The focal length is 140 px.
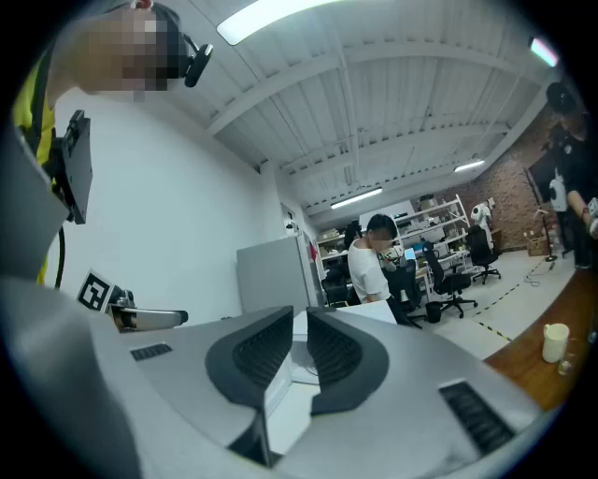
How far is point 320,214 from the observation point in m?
4.198

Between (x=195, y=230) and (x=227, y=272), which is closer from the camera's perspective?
(x=195, y=230)

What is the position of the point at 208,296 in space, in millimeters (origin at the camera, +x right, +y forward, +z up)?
(-608, 823, -393)

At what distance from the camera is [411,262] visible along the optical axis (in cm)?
157.8

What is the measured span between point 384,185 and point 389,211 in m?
0.906

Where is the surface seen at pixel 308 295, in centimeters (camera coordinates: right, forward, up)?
(6.6, 87.9, -37.1)

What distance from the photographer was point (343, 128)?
165.5 centimetres

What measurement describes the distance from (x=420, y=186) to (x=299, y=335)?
475.1cm

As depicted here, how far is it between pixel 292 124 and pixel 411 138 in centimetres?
201.7

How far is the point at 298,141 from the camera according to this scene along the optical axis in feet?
5.918

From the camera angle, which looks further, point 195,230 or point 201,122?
point 201,122

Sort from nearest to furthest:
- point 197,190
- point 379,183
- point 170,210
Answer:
point 170,210 < point 197,190 < point 379,183

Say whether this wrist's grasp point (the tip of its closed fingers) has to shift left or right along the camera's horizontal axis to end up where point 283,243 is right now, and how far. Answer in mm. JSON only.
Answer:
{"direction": "left", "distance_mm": 99}

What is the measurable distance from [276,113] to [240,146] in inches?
26.17

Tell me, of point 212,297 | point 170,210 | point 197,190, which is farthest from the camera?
point 197,190

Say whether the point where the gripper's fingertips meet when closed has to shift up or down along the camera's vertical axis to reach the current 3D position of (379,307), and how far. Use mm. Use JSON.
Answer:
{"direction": "down", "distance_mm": 245}

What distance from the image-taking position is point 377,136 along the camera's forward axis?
180.6cm

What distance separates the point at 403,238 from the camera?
9.626 ft

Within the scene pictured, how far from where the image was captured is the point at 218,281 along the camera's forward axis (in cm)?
93.4

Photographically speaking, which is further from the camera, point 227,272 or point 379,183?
point 379,183

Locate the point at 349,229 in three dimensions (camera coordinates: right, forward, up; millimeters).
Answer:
(528, 1403, 86)

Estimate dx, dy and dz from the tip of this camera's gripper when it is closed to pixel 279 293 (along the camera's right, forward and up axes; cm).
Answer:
(-12.2, 81.8, -32.5)

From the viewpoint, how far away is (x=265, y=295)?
0.947 metres

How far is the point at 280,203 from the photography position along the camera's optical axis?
1.847 m

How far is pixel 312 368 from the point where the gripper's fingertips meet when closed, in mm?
637

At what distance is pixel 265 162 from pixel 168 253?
1.877 m

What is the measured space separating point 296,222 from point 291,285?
1432 mm
